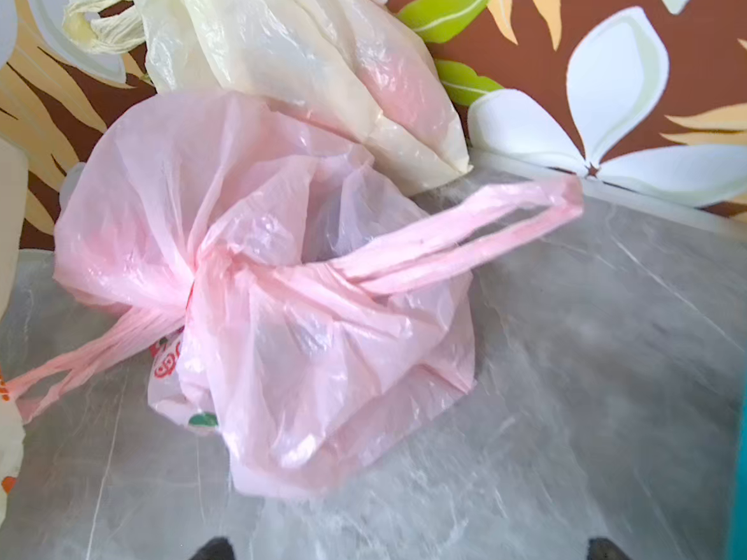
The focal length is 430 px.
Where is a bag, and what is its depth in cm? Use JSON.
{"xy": [236, 227], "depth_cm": 21.7}
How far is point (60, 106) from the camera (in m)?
0.45
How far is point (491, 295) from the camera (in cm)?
29.7
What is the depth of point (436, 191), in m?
0.36
